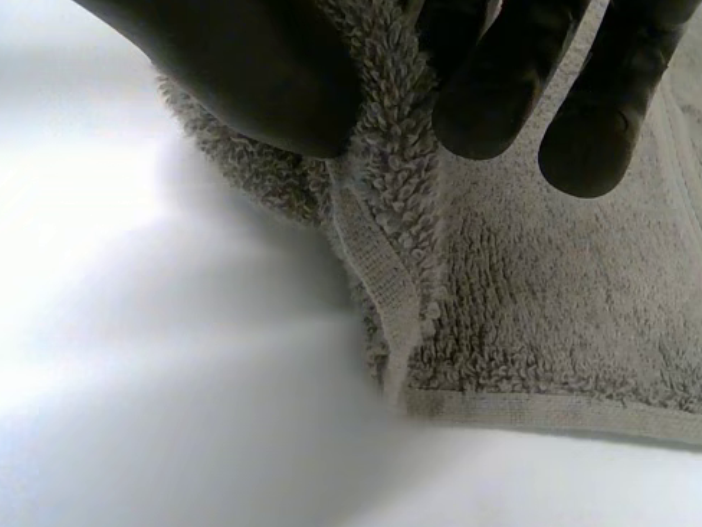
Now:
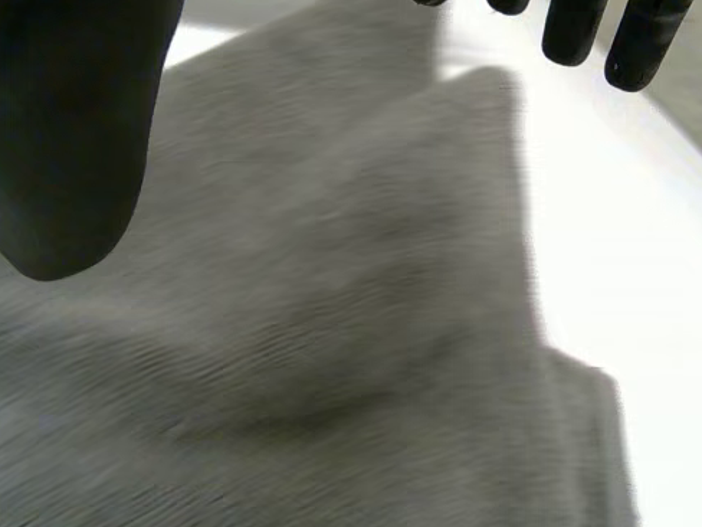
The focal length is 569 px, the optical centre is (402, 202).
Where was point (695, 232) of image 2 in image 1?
out of view
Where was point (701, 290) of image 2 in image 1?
out of view
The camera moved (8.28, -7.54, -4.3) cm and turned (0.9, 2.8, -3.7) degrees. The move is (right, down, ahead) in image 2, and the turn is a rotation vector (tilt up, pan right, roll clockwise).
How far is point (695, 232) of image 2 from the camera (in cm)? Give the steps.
In image 1: out of view, so can't triangulate
Depth by eye ≈ 56.0 cm
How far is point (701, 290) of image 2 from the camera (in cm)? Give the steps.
In image 1: out of view, so can't triangulate
Depth by eye ≈ 49.9 cm
